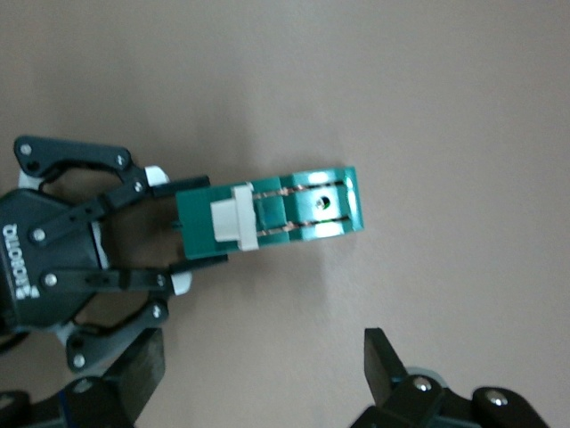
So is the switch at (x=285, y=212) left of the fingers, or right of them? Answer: Right.
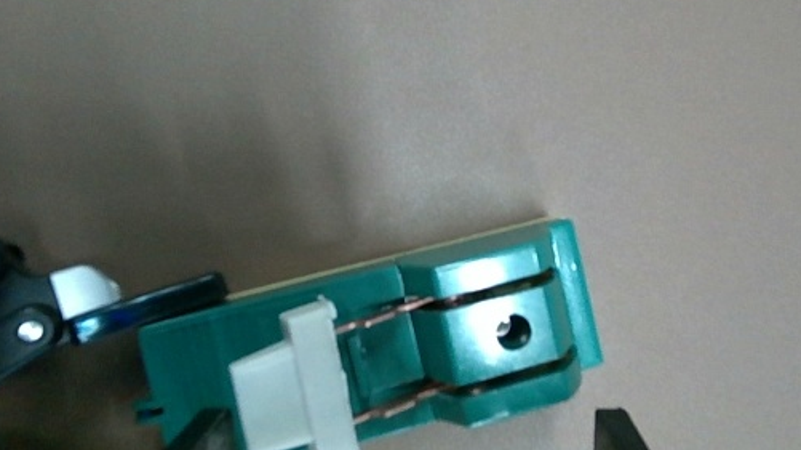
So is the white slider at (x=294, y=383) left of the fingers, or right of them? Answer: Left.
